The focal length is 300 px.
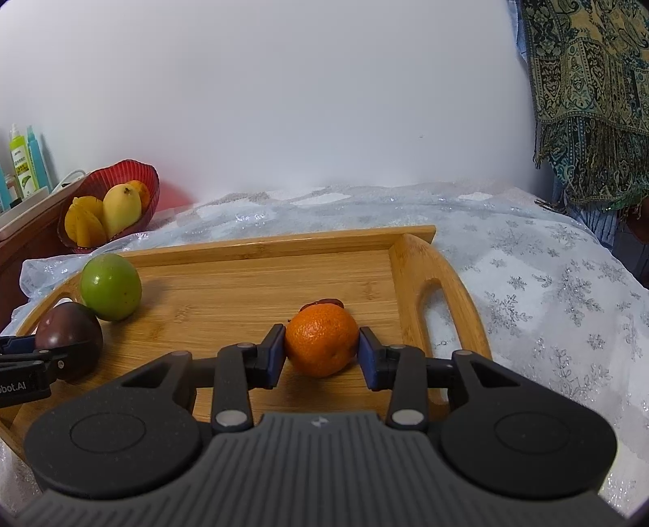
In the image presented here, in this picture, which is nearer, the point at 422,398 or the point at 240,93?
the point at 422,398

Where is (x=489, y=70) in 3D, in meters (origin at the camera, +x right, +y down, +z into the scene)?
(0.300, -0.338, 0.402)

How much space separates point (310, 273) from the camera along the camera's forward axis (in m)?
0.25

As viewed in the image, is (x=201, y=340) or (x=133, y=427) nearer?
(x=133, y=427)

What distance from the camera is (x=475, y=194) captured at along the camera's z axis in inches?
16.10

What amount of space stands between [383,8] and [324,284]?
473mm

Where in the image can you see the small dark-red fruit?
(329, 303)

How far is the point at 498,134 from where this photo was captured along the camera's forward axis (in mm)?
463

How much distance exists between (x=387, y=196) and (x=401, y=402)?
36.4cm

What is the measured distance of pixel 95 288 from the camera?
190 mm

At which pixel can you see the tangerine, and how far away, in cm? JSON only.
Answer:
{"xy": [321, 339], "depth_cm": 12.5}

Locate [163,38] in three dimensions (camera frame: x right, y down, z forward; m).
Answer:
(-0.304, -0.425, 0.403)

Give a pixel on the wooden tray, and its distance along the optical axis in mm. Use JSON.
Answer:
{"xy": [409, 279], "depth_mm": 205}

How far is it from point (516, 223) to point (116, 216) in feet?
1.82

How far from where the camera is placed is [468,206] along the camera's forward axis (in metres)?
0.36

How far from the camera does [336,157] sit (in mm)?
524

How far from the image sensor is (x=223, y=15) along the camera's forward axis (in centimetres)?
38.5

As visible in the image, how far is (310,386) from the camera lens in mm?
155

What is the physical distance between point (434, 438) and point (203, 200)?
620 mm

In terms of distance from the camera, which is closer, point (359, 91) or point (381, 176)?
point (359, 91)
